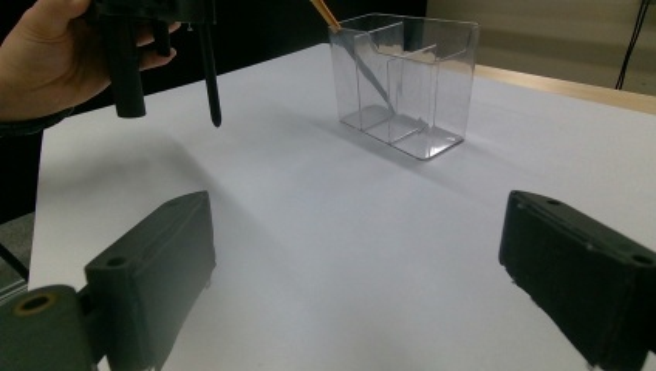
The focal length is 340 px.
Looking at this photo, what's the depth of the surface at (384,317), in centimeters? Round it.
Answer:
18 centimeters
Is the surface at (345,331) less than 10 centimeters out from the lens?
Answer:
no
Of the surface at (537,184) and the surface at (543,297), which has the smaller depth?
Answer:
the surface at (543,297)
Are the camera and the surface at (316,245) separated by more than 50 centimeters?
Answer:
no
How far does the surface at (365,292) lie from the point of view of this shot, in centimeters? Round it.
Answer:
19 centimeters
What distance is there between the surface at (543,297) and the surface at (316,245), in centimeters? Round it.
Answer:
16 centimeters
